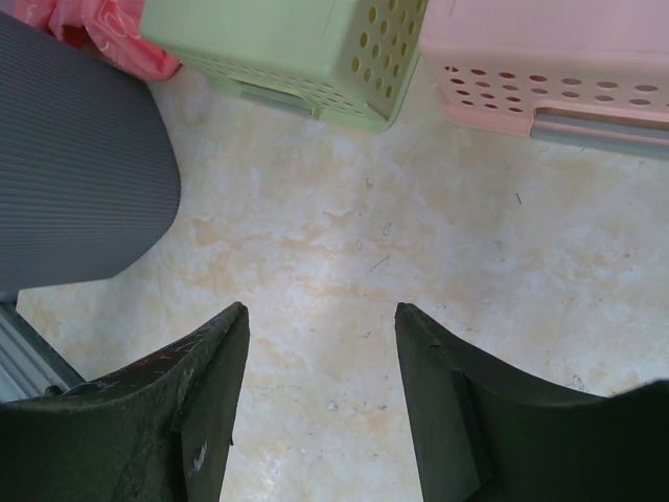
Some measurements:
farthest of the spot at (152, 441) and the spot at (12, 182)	the spot at (12, 182)
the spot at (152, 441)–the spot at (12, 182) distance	31 centimetres
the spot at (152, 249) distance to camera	44 centimetres
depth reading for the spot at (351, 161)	32 centimetres
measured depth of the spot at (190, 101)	41 centimetres
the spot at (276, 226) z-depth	35 centimetres
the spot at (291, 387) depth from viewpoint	34 centimetres
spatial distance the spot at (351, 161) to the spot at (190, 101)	20 centimetres
